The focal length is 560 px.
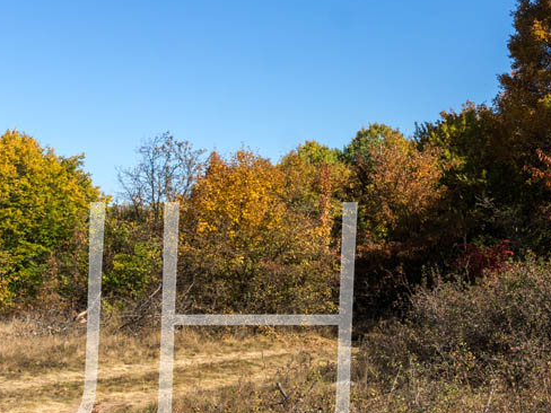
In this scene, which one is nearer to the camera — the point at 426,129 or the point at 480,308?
the point at 480,308

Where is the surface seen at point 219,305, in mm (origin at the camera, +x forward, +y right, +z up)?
(18284, -1677, -3109)

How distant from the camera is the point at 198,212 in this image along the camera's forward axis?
62.3 feet

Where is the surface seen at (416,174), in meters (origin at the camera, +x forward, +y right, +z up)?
(20.81, 5.39, 1.22)

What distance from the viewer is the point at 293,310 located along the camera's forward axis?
58.4ft

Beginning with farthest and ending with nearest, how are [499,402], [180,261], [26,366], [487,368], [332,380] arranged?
1. [180,261]
2. [26,366]
3. [332,380]
4. [487,368]
5. [499,402]

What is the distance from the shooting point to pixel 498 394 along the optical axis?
6670mm

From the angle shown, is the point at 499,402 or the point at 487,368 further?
the point at 487,368

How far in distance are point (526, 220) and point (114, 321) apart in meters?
12.5

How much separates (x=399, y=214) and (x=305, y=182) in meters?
5.66

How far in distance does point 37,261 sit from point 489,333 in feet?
89.1

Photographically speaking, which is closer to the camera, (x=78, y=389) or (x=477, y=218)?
(x=78, y=389)

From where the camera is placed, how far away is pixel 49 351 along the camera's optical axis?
1401 centimetres

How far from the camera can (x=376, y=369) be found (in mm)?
9695

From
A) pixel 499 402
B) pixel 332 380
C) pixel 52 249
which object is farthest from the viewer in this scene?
pixel 52 249

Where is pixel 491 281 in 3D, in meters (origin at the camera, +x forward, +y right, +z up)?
(10.30, 4.15, -1.45)

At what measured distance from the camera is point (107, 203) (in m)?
29.0

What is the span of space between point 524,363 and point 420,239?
1305 centimetres

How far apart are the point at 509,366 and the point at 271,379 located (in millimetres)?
4411

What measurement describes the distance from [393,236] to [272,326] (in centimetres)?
630

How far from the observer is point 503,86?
19.9 metres

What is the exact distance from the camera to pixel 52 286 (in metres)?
22.3

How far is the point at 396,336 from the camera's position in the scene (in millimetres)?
10552
